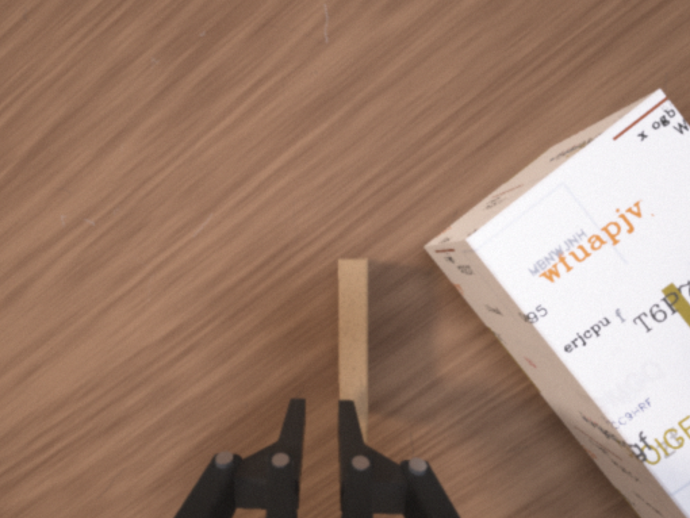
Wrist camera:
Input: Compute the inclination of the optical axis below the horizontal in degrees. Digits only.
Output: 90
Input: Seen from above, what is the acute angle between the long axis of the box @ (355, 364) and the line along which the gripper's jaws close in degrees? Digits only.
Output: 88
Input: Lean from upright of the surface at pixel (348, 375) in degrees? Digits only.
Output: 89
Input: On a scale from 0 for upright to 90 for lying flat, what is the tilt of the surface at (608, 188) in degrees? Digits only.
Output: 90
